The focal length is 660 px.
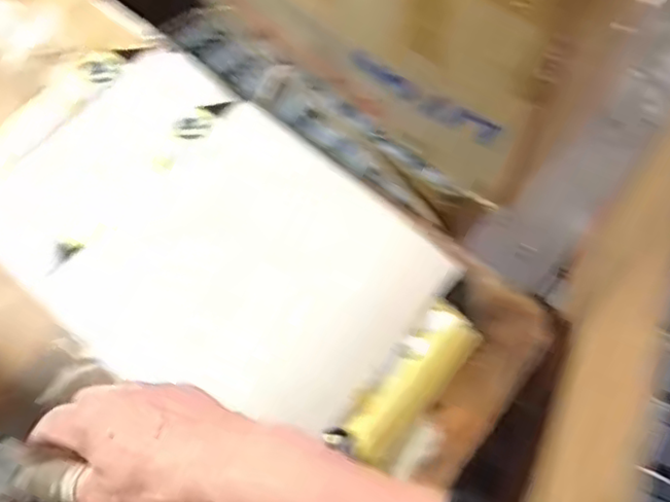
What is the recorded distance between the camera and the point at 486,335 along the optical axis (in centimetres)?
59.7

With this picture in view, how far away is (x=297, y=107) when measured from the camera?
1.073 meters

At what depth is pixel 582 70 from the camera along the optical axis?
741mm

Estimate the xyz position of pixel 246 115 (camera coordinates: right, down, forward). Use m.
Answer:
(-0.085, -0.130, 0.632)

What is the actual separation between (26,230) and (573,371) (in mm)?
512

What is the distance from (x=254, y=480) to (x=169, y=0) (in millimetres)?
1348

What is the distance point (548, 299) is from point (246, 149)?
0.527 meters

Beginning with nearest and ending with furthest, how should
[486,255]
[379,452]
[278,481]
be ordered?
[278,481] → [379,452] → [486,255]

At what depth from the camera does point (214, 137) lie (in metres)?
0.622

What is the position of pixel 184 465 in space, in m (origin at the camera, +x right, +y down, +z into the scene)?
(-0.067, 0.096, 0.295)

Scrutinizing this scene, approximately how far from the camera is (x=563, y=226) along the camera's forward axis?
1.515 m

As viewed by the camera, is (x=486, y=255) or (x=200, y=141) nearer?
(x=200, y=141)

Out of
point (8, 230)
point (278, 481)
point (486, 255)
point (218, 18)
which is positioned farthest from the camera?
point (486, 255)

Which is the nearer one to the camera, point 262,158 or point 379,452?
point 379,452

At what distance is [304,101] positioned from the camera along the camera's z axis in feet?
3.532

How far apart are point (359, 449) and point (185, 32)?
2.810 ft

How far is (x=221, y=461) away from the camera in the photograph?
0.294 meters

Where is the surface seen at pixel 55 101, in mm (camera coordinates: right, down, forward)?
(-270, -144, 632)

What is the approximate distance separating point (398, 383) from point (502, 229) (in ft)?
3.434

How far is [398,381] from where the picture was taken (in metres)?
0.551

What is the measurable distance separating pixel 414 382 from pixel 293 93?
0.651 m

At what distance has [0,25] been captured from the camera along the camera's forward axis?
29.14 inches

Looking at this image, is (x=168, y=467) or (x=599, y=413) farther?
(x=599, y=413)
